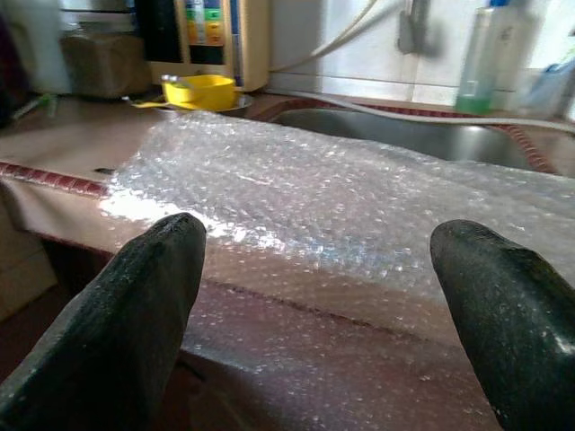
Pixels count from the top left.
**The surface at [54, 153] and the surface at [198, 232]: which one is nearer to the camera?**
The surface at [198, 232]

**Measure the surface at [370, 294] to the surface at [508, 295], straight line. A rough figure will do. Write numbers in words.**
Nineteen centimetres

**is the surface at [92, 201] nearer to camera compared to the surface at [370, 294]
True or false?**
False

